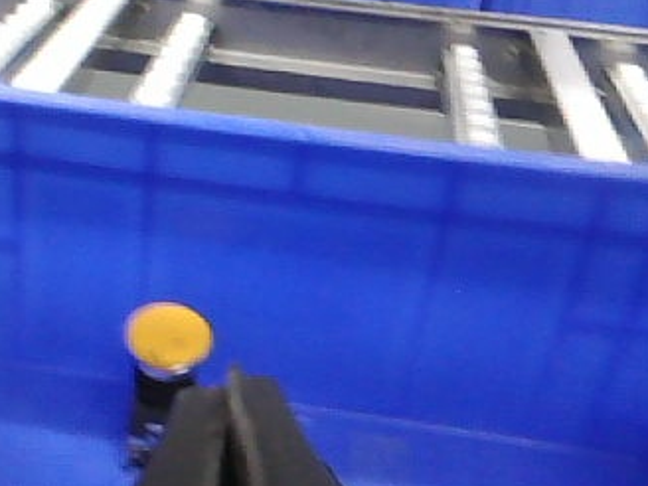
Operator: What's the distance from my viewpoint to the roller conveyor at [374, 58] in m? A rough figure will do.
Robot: 1.04 meters
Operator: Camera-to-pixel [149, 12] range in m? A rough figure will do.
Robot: 0.96 meters
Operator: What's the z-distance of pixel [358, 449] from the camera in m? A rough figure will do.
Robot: 0.48 meters
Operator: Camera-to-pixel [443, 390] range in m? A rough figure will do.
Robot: 0.49 meters
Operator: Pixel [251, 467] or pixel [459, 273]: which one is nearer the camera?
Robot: Pixel [251, 467]
